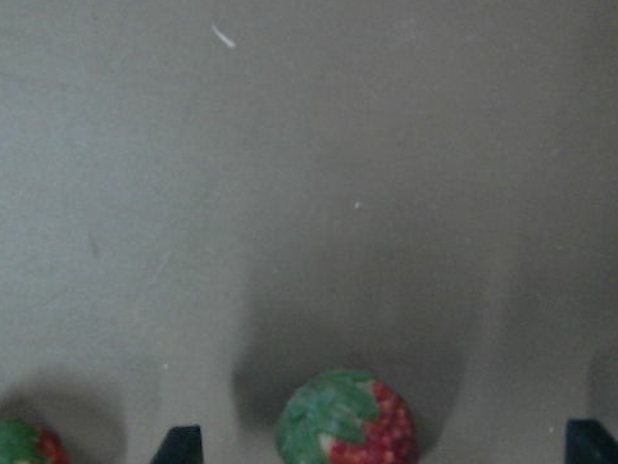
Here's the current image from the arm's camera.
The estimated depth of the spot at 17,194 from the camera is 14.3 cm.
The camera sees the spot at 567,31 at a depth of 12.7 cm.
The spot at 403,213 sits 14.1 cm from the camera.
The spot at 162,264 and the spot at 403,213 are 6.0 cm apart.
Along the camera's viewing axis, the spot at 609,327 is 14.7 cm out.
The segment joining the spot at 17,194 and the spot at 416,344 has a length of 10.3 cm.
The distance from the camera to the spot at 162,264 is 14.7 cm.
